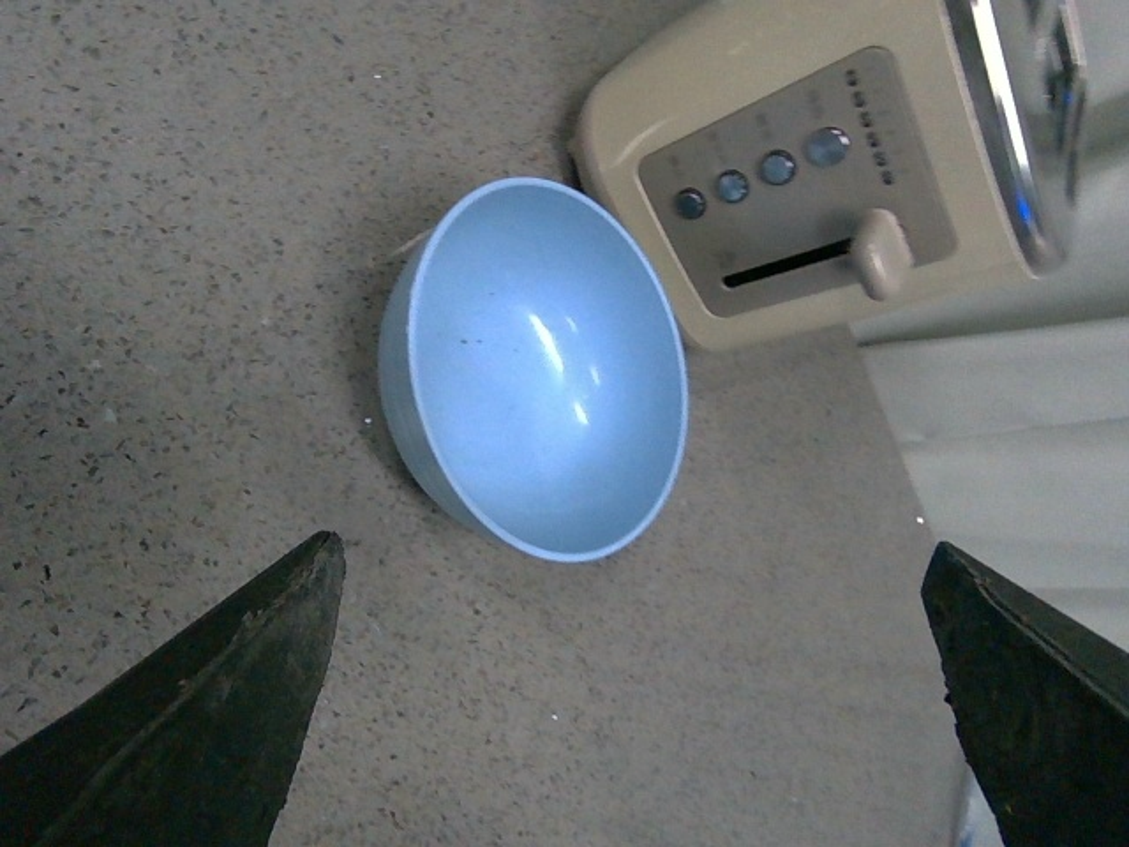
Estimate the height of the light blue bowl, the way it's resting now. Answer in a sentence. I'd say 0.058 metres.
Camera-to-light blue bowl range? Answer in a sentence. That's 0.300 metres.
